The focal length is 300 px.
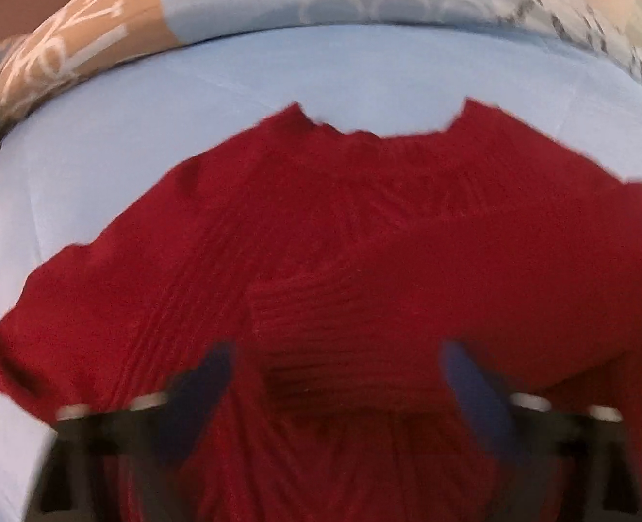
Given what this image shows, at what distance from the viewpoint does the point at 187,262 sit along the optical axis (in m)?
0.157

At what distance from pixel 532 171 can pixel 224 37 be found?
42.9 cm

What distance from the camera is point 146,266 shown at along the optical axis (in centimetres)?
15.9

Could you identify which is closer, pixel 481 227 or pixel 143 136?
pixel 481 227

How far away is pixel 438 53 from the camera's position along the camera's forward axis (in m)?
0.271

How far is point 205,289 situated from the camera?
149 mm

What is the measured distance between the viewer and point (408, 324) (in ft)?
0.441

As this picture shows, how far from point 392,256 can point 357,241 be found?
0.065 feet

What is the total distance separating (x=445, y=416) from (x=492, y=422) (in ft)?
0.152

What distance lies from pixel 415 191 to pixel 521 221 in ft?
0.235

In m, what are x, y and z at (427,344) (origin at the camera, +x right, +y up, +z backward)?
(0.049, -0.039, -0.129)

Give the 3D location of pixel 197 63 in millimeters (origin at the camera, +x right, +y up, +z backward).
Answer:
(-161, 248, -296)

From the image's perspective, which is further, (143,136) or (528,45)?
(528,45)

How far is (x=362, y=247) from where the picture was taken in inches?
6.05

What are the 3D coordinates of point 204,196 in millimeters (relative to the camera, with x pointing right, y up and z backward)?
(-76, 41, -180)

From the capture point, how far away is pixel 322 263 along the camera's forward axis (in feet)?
0.496

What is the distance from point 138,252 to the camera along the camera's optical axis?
0.165 metres

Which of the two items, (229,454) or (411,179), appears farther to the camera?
(411,179)

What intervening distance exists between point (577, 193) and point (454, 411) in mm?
187

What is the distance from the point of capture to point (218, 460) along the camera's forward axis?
11.0cm

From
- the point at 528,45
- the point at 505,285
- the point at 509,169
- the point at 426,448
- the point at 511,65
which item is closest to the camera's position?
the point at 426,448

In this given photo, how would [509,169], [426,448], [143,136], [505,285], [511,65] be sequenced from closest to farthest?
[426,448] → [505,285] → [509,169] → [143,136] → [511,65]

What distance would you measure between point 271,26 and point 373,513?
50.5 cm
